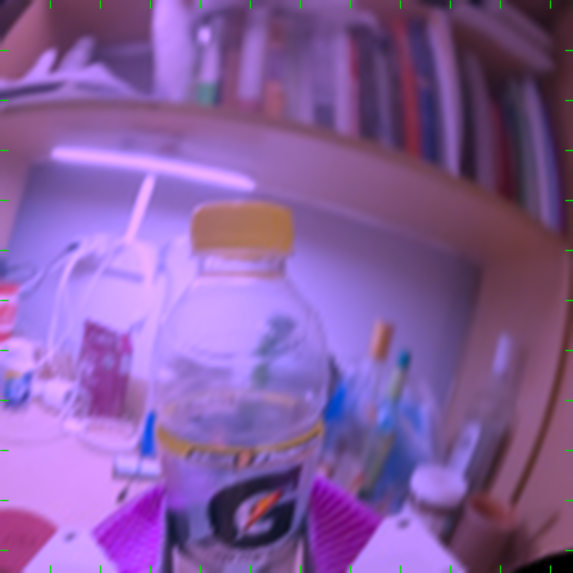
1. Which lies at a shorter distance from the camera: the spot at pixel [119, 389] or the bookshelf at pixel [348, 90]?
That's the bookshelf at pixel [348, 90].
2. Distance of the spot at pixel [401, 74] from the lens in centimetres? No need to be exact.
43 cm or so.
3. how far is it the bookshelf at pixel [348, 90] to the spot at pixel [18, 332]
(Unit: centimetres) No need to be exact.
The distance is about 79 cm.
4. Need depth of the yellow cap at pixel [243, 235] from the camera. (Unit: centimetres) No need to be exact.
That's 10 cm.
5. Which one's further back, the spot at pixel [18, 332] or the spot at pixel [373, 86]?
The spot at pixel [18, 332], it's more distant.
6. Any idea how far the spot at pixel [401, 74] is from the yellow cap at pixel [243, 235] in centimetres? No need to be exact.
Estimated: 49 cm.
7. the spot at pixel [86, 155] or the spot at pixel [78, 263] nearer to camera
The spot at pixel [86, 155] is the nearer one.
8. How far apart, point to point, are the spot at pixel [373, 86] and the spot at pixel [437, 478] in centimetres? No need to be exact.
54 cm or so.
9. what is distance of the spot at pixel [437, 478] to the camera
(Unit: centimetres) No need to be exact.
Around 39 cm.
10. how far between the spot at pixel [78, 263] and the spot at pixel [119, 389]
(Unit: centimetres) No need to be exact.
Around 29 cm.
